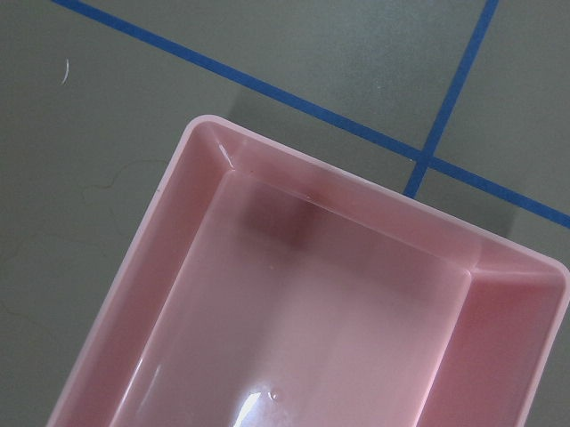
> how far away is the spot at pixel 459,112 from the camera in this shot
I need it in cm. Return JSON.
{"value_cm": 35.2}
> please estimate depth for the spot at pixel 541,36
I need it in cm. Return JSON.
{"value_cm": 35.9}
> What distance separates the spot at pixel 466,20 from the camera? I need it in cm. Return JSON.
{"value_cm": 36.0}
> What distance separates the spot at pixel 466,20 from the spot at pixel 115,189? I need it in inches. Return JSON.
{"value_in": 13.2}
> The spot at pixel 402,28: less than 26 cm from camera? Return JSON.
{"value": false}
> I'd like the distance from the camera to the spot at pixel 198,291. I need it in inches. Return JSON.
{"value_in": 13.1}
